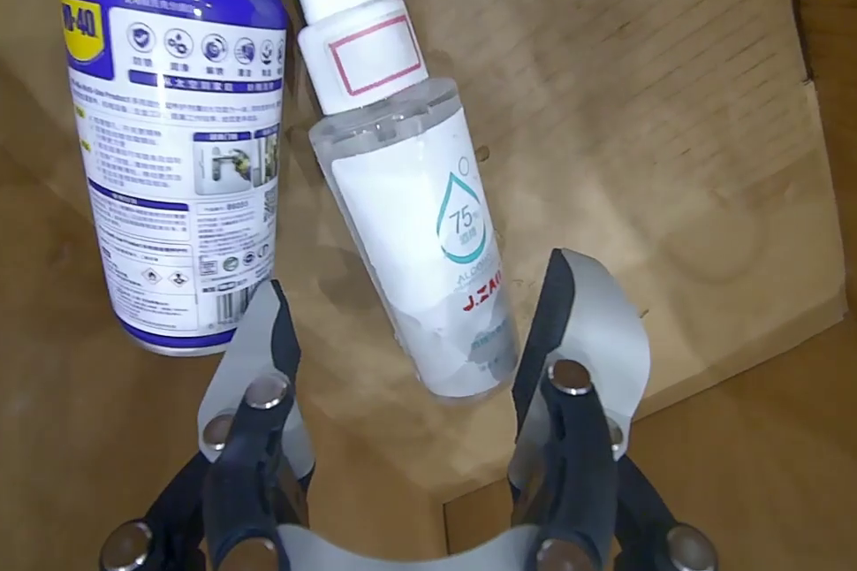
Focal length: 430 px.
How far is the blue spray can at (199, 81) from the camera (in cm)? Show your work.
True size ≈ 4.5 cm
Edge pixels: (71, 96), (285, 72)
Size in pixels = √((285 - 71)² + (96 - 72)²) = 215 px
Distance = focal length × true size / size in pixels = 430 × 4.5 / 215 = 9.0 cm
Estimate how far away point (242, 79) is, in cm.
9.3
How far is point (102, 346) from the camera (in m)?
0.12
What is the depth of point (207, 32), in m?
0.08
